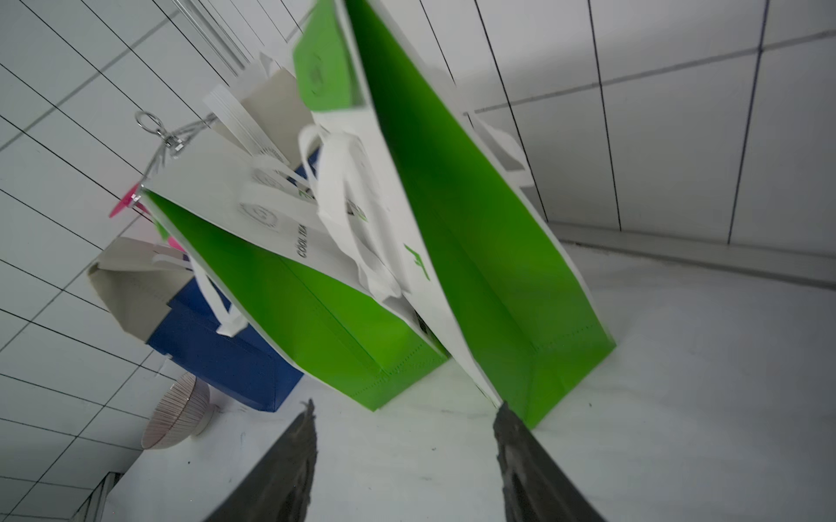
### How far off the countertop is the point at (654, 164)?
about 75 millimeters

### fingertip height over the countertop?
about 179 millimeters

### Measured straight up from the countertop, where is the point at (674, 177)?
about 63 millimeters

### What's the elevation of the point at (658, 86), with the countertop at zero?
about 135 millimeters

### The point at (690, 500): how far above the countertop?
about 0 millimeters

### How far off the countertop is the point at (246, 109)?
about 274 millimeters

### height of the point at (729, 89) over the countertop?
about 125 millimeters

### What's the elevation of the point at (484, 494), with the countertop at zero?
about 0 millimeters

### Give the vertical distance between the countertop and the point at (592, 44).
about 171 millimeters

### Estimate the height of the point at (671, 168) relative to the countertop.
about 72 millimeters

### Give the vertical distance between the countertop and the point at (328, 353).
about 111 millimeters

